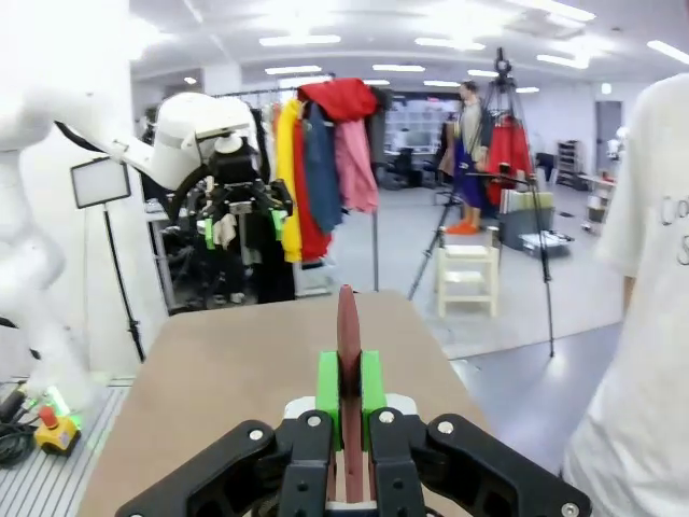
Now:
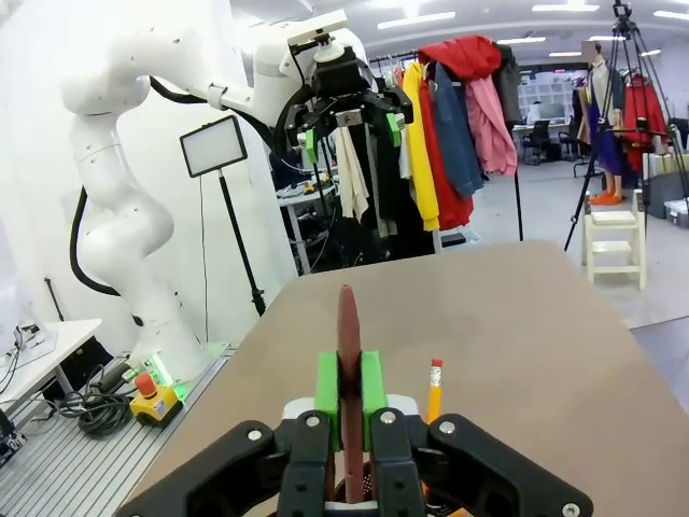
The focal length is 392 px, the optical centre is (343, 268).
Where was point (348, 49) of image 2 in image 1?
[244, 140]
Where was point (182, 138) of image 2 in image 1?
[72, 169]
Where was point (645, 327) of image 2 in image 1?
[495, 353]
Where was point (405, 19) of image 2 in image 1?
[288, 38]
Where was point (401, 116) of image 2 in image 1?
[284, 214]
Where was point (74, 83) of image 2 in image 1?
out of view
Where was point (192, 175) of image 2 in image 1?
[78, 206]
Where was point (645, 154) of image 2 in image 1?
[505, 190]
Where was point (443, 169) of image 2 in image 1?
[307, 205]
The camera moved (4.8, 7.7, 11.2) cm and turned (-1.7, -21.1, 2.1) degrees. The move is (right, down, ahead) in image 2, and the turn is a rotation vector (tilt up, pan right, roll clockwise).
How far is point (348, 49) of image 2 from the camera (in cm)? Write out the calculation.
Same point in image 1: (244, 140)
Lens distortion: too large to triangulate
Estimated depth ~ 44.3 cm
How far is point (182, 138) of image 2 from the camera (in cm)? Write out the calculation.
Same point in image 1: (72, 169)
Lens distortion: too large to triangulate
Estimated depth ~ 97.7 cm
